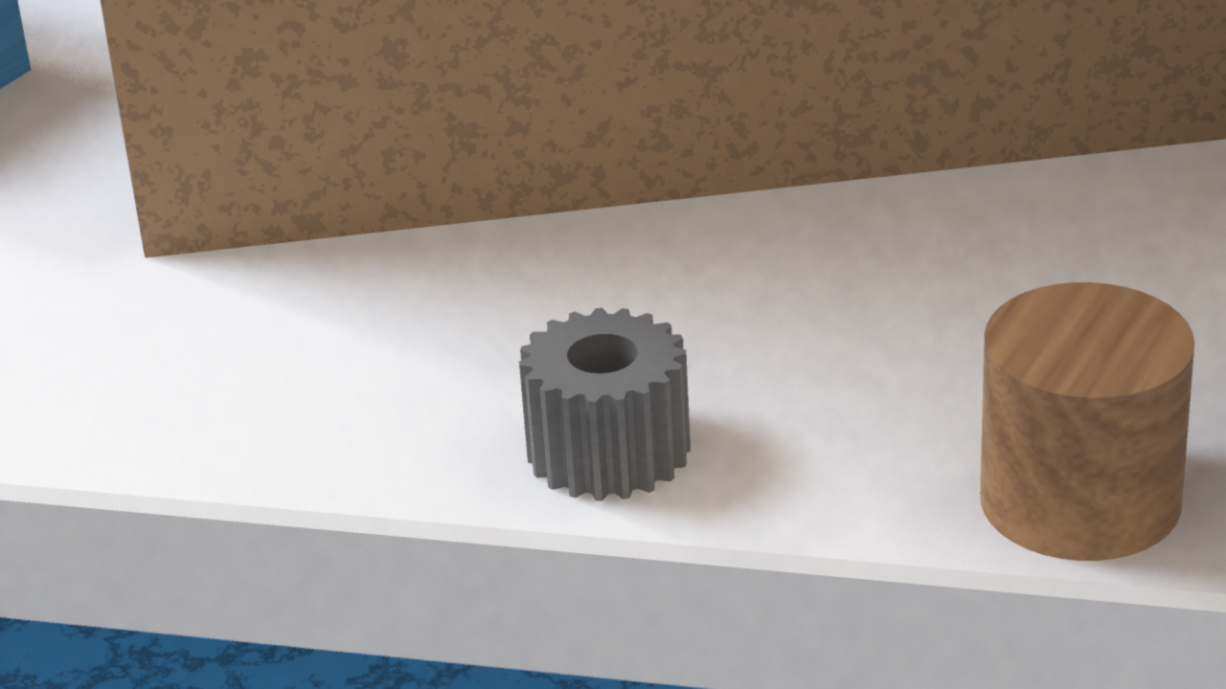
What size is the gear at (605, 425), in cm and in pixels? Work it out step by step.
Actual span ≈ 3.2 cm
Opposite edges: (600, 308), (609, 493)
Apparent span = √((609 − 600)² + (493 − 308)²) = 185 px
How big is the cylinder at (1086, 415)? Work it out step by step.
Actual span ≈ 4.5 cm
Opposite edges: (1083, 560), (1090, 283)
Apparent span = √((1090 − 1083)² + (560 − 283)²) = 277 px
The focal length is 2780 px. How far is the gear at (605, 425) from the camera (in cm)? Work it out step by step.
Depth = focal length × actual span ÷ apparent span = 2780 × 3.2 ÷ 185 = 48.1 cm
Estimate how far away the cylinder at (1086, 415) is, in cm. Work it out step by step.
Depth = focal length × actual span ÷ apparent span = 2780 × 4.5 ÷ 277 = 45.2 cm
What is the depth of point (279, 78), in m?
0.51
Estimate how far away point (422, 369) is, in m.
0.49
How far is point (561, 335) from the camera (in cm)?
46.3
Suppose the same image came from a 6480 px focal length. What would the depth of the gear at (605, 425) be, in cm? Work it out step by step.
Depth = focal length × actual span ÷ apparent span = 6480 × 3.2 ÷ 185 = 112.1 cm
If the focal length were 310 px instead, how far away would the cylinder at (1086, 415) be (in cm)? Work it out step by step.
Depth = focal length × actual span ÷ apparent span = 310 × 4.5 ÷ 277 = 5.0 cm
